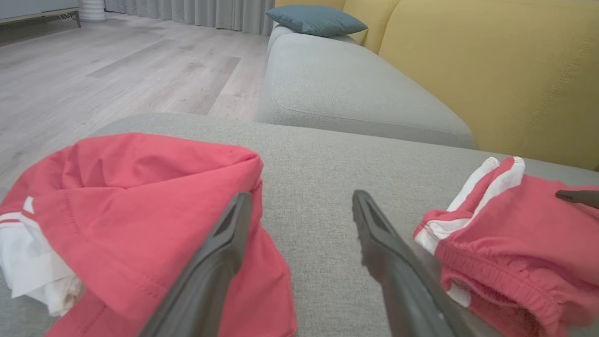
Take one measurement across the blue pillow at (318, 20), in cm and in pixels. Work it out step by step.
Actual size ≈ 63.9 cm
Endpoints: (266, 11), (365, 28)
Apparent size = √((365 − 266)² + (28 − 11)²) = 100 px
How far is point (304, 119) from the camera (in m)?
0.588
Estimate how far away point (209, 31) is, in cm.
293.9
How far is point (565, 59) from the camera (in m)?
0.518
